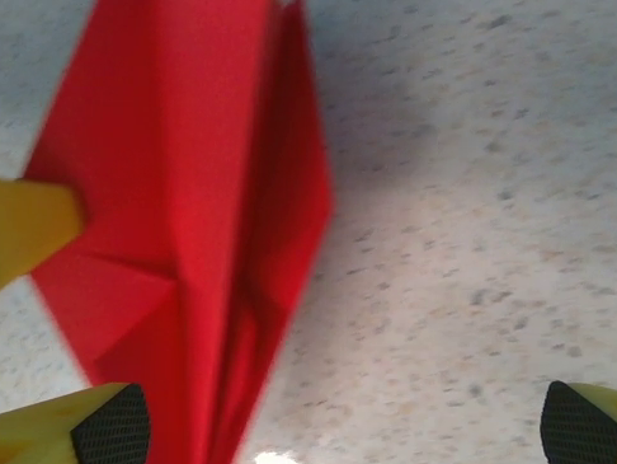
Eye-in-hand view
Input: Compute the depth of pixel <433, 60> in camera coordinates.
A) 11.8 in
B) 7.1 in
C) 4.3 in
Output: B
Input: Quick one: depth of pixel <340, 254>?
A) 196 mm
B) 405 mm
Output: A
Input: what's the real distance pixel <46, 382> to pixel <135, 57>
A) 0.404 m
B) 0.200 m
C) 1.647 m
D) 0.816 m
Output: B
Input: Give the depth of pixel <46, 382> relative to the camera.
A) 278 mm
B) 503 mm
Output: A
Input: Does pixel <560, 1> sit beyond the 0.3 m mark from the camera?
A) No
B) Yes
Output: A
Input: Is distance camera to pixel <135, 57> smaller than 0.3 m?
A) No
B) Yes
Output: B
